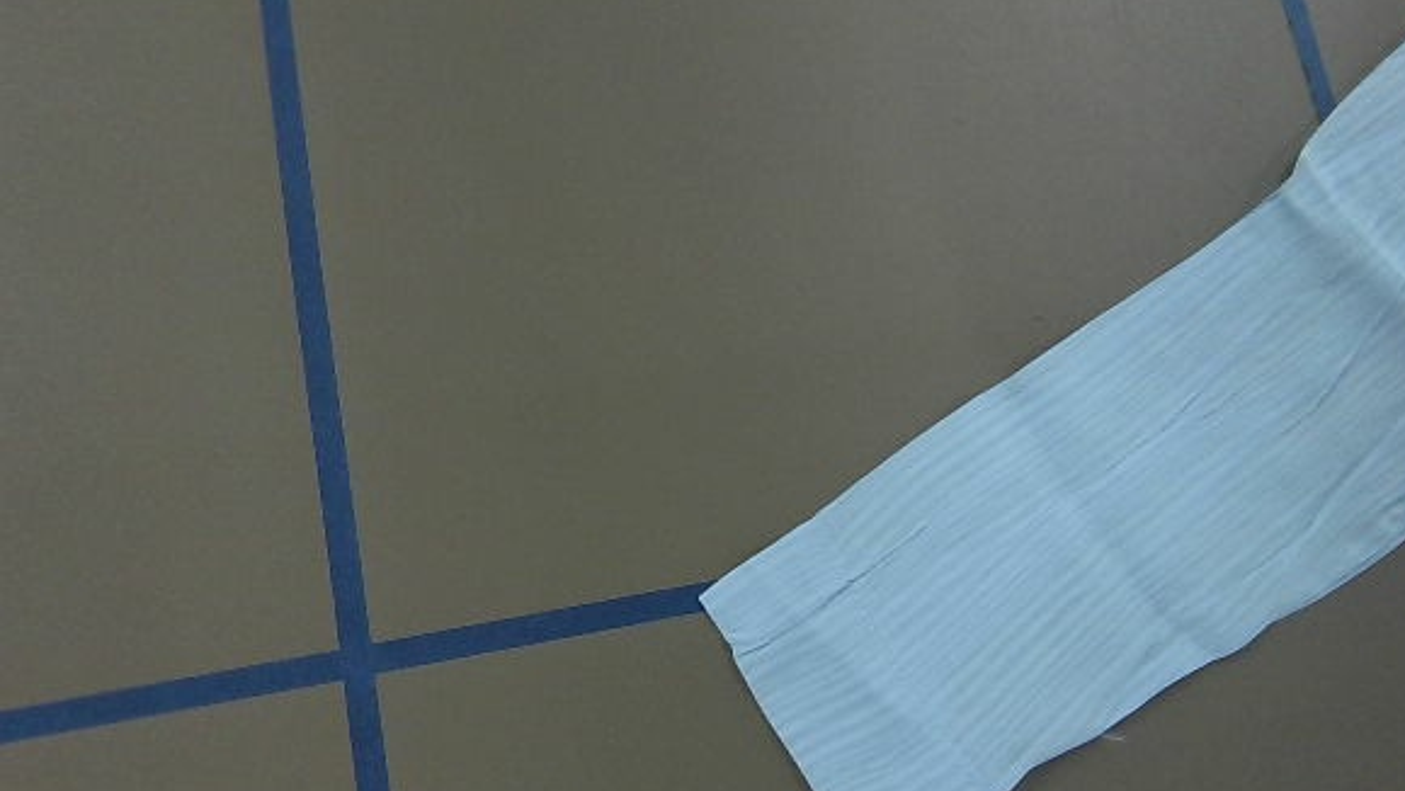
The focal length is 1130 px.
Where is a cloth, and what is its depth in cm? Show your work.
Position in the image: (1248, 428)
Edges: (1134, 297), (1355, 571)
Apparent size = √((1355 - 1134)² + (571 - 297)²) = 352 px
Physical size ≈ 13.1 cm
Depth = focal length · physical size / apparent size = 1130 · 13.1 / 352 = 42.1 cm
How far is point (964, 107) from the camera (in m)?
0.44
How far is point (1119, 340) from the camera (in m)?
0.43
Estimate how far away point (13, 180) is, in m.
0.39
